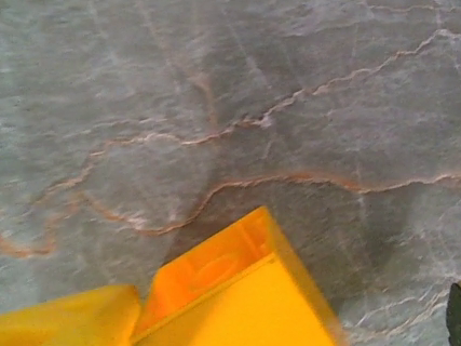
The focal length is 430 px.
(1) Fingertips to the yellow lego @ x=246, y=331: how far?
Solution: 18 mm away.
